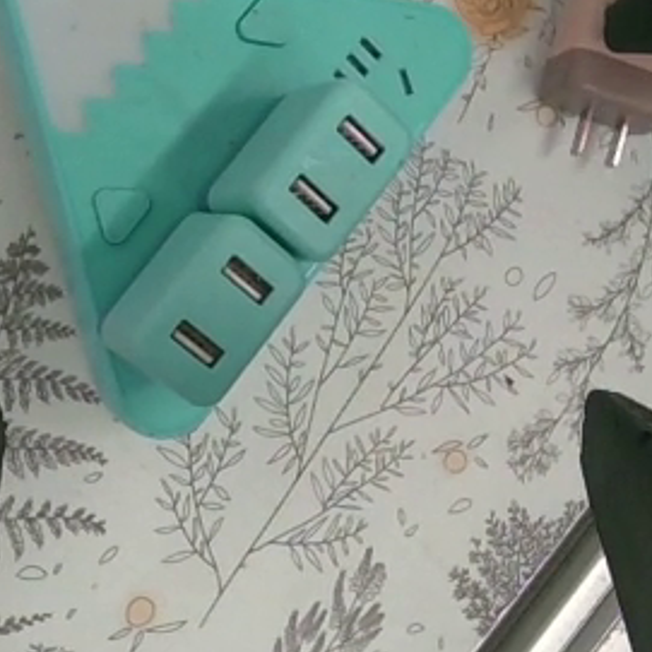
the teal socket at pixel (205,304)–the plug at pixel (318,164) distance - 4.1 cm
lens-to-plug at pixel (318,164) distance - 21.4 cm
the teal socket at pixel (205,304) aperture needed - 4.0 cm
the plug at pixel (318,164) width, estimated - 4.0 cm
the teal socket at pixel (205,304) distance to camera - 20.7 cm
